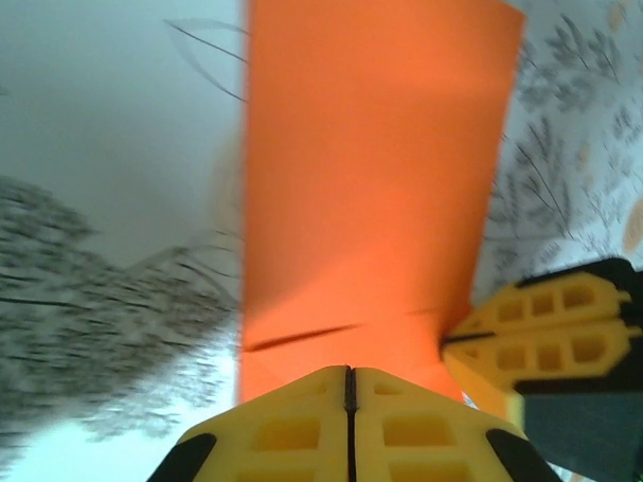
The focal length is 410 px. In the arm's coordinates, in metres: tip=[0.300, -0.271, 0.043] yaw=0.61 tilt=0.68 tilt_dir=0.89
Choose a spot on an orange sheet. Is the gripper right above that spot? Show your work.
Orange sheet: at (379, 78)
Spot straight below the gripper: (285, 336)
Gap right in the image ≈ 0.032 m
Gap up in the image ≈ 0.069 m
Image right, in the arm's axes = (cos(yaw), sin(yaw)) = (cos(0.61), sin(0.61)) = (0.820, 0.573)
Image up, in the arm's axes = (-sin(yaw), cos(yaw)) = (-0.573, 0.820)
Move = gap right * image right + gap up * image up = 0.032 * (0.820, 0.573) + 0.069 * (-0.573, 0.820) = (-0.013, 0.075) m
Goal = tip + move = (0.300, -0.271) + (-0.013, 0.075) = (0.287, -0.196) m
Distance to move = sqrt((-0.013)^2 + 0.075^2) = 0.076 m
Lined up (within 0.02 m)? 0.076 >= 0.02, so no
